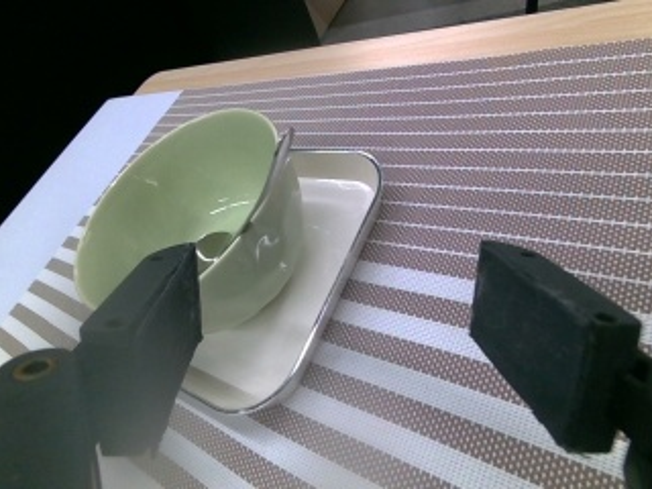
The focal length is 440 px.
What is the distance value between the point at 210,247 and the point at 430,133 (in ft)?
0.469

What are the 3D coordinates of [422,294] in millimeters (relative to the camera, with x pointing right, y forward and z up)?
(43, 201, -22)

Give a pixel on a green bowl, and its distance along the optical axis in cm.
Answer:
(194, 214), 26.6 cm

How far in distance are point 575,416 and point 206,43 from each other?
1658 mm

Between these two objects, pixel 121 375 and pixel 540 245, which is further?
pixel 540 245

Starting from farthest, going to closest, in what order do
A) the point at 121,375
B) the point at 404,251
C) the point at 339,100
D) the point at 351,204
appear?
the point at 339,100 → the point at 351,204 → the point at 404,251 → the point at 121,375

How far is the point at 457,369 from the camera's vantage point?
176mm

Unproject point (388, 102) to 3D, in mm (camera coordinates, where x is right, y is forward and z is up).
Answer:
(40, 290, 92)

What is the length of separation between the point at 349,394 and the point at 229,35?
4.959ft

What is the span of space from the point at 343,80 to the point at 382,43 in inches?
1.80

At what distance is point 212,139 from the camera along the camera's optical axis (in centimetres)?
24.7

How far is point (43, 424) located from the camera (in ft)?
0.168

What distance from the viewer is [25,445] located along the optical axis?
0.159ft

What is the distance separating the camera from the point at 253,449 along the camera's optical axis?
7.56 inches

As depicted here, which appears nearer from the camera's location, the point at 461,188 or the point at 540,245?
the point at 540,245

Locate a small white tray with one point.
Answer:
(316, 306)

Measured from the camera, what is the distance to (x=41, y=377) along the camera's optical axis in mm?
60

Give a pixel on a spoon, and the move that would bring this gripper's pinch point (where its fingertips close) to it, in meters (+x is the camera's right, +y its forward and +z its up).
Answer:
(269, 184), offset (-0.024, 0.064, 0.030)

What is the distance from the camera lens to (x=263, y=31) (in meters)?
1.416

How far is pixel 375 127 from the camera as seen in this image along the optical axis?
28.1 cm
